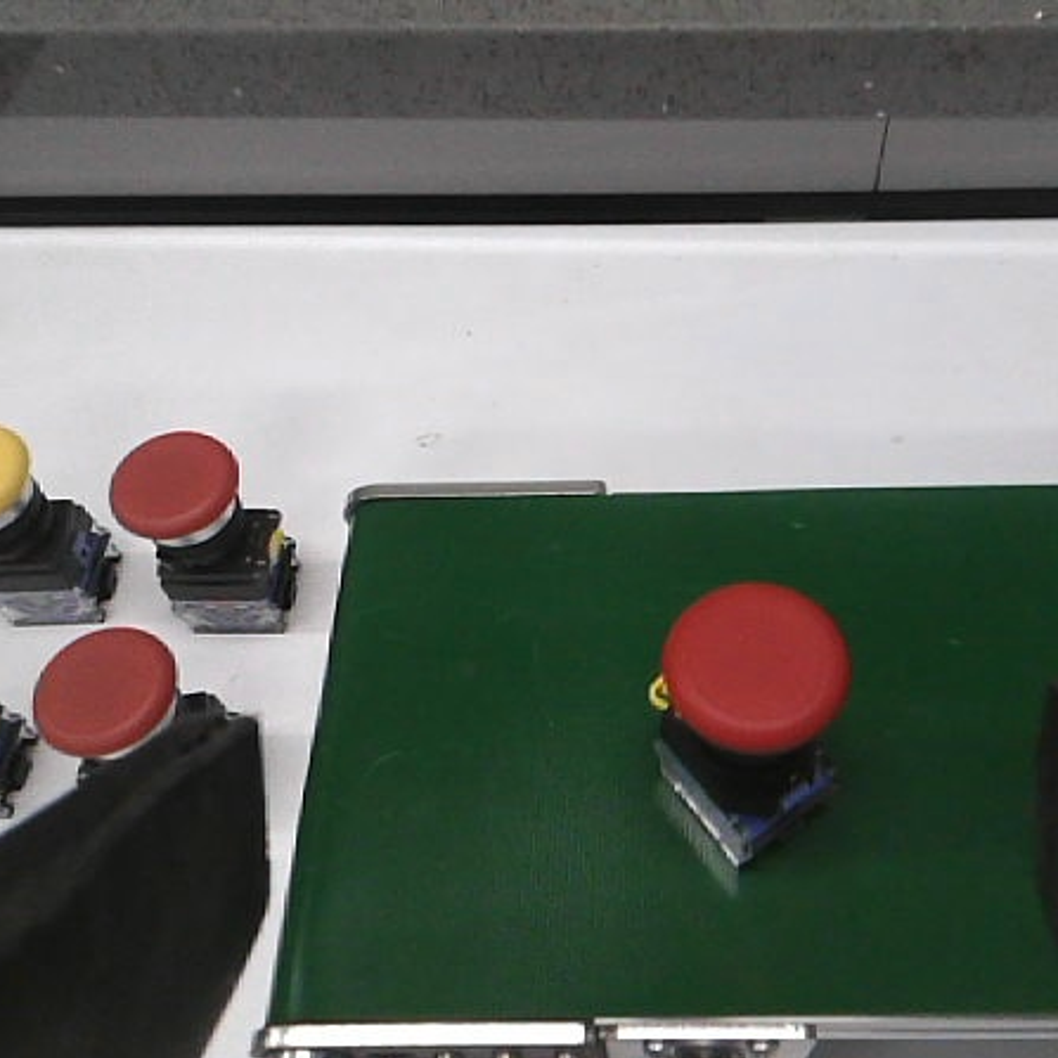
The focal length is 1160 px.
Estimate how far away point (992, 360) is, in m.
0.457
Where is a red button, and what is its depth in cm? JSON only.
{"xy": [756, 656], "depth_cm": 25.4}
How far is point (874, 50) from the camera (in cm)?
42.7
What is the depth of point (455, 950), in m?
0.279
